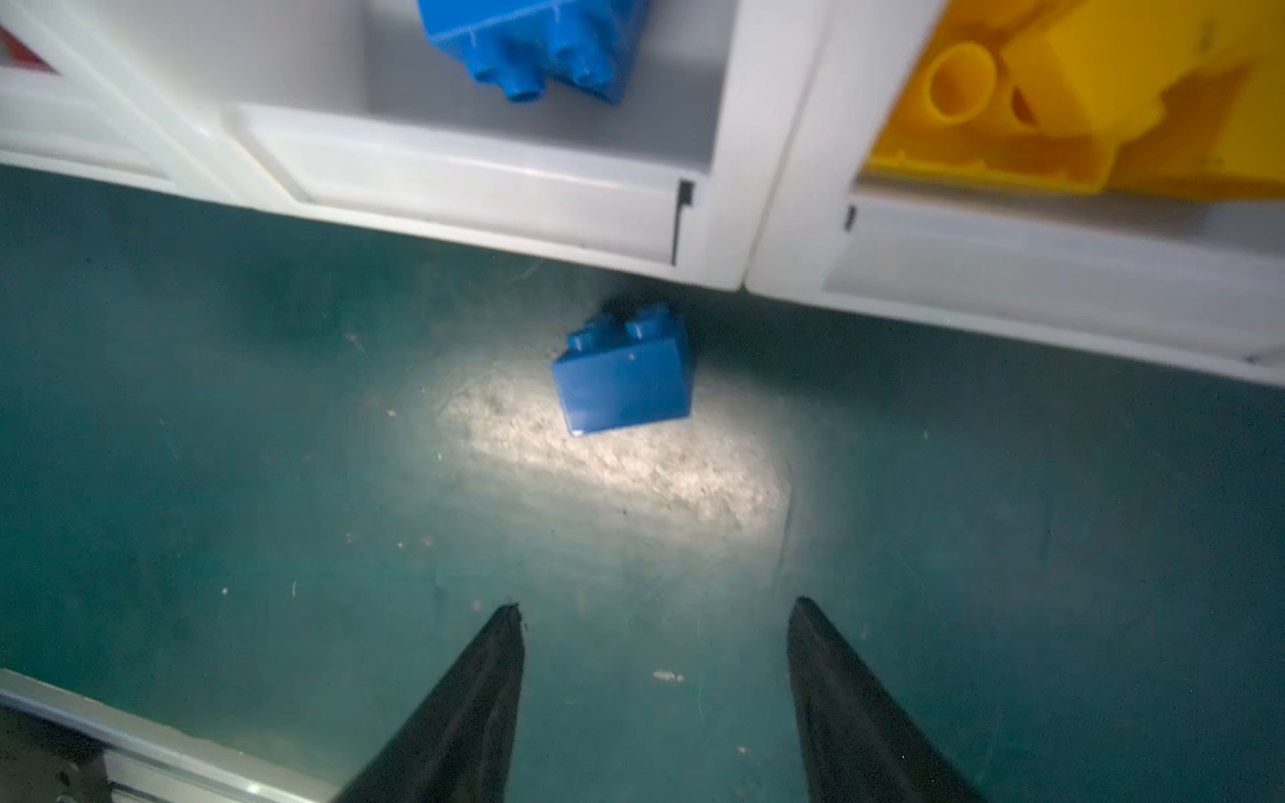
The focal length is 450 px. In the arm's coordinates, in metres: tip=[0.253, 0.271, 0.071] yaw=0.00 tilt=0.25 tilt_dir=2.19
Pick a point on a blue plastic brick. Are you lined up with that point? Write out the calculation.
Blue plastic brick: at (622, 372)
Where the gripper would land: (664, 486)
Gap right in the picture ~ -0.008 m
Gap up in the picture ~ 0.045 m
Picture right, in the arm's axes = (cos(yaw), sin(yaw)) = (cos(0.00), sin(0.00)) = (1.000, 0.000)
Picture up, in the arm's axes = (-sin(yaw), cos(yaw)) = (0.000, 1.000)
Move = gap right * picture right + gap up * picture up = -0.008 * (1.000, 0.000) + 0.045 * (0.000, 1.000) = (-0.008, 0.045) m
Goal = tip + move = (0.253, 0.271) + (-0.008, 0.045) = (0.245, 0.316) m
Distance to move = sqrt((-0.008)**2 + 0.045**2) = 0.046 m
Lined up (within 0.02 m)? 0.046 >= 0.02, so no
